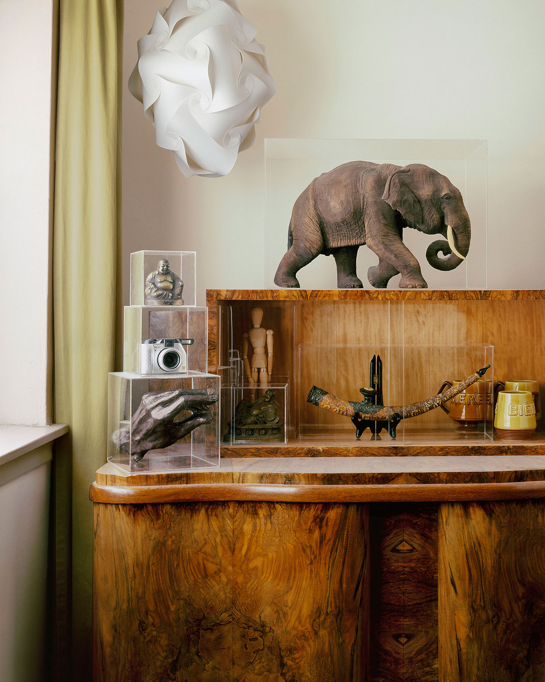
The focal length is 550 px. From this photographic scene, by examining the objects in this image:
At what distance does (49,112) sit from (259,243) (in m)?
0.62

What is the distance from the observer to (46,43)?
1.27 meters

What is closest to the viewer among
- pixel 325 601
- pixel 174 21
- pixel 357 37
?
pixel 325 601

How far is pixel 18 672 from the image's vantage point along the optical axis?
1.13m

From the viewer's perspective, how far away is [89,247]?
1.30m

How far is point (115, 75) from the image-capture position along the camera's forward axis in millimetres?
1327

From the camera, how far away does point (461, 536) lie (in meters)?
1.07

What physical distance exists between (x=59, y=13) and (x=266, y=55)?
1.80 ft

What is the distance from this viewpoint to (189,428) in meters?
1.14

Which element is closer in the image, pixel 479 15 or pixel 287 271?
pixel 287 271

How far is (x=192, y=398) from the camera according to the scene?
111 centimetres

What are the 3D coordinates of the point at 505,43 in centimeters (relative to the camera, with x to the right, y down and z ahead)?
(67, -86, 159)

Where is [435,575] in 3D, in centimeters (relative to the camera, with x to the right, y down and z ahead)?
(33, 47, 109)

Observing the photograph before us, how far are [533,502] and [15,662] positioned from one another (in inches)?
42.9

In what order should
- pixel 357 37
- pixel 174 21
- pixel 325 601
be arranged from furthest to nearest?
pixel 357 37 → pixel 174 21 → pixel 325 601

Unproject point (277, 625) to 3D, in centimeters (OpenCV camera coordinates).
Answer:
(1, 54, 105)

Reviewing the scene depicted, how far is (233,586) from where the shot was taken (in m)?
1.06

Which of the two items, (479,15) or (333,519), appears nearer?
(333,519)

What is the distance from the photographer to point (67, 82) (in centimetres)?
129

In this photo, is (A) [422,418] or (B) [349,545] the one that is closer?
(B) [349,545]

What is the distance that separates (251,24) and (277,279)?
673 millimetres

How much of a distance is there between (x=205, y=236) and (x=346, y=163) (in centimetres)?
47

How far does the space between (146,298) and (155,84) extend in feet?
1.73
